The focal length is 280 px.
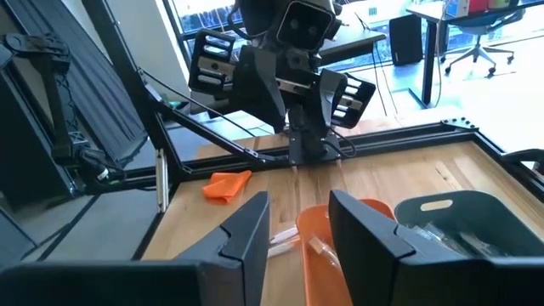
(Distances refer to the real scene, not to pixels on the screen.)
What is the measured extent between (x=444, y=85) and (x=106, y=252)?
331.8 centimetres

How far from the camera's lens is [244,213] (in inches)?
3.21

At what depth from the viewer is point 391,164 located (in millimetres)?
622

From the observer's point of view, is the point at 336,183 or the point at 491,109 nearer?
the point at 336,183

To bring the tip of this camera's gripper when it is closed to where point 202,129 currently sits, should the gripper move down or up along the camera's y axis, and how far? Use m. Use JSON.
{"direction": "up", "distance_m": 0.073}

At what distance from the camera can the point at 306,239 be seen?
1.478 ft

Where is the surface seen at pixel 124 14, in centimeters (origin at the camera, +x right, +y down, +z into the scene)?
(-171.7, -155.9, 305.7)

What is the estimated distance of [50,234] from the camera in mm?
2029

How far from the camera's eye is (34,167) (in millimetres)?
2248

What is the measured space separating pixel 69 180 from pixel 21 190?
1.210ft

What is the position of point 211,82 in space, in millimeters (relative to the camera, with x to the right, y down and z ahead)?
(-63, -68, 263)

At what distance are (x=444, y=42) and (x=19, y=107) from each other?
425.8 centimetres

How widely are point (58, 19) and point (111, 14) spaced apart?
2.567 meters

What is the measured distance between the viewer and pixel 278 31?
262 mm

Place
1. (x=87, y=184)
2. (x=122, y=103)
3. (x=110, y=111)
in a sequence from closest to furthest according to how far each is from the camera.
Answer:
1. (x=87, y=184)
2. (x=110, y=111)
3. (x=122, y=103)

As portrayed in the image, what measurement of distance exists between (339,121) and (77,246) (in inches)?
87.27

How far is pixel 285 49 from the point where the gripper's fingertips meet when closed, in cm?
20.1

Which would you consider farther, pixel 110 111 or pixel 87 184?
pixel 110 111

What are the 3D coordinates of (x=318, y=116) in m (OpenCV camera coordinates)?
(0.035, -0.031, 0.236)

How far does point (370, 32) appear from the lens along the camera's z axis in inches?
42.54

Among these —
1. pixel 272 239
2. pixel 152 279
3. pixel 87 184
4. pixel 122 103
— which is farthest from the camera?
pixel 122 103

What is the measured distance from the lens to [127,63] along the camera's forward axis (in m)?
0.560

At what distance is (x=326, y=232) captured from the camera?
462mm

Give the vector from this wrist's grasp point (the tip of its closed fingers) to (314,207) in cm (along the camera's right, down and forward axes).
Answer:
(4.9, 7.1, 33.9)

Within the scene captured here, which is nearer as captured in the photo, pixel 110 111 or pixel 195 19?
pixel 110 111

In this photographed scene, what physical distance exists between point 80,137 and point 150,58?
120.00 inches

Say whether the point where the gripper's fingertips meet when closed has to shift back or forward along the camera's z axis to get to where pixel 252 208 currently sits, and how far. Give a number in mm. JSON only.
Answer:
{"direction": "back", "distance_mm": 23}
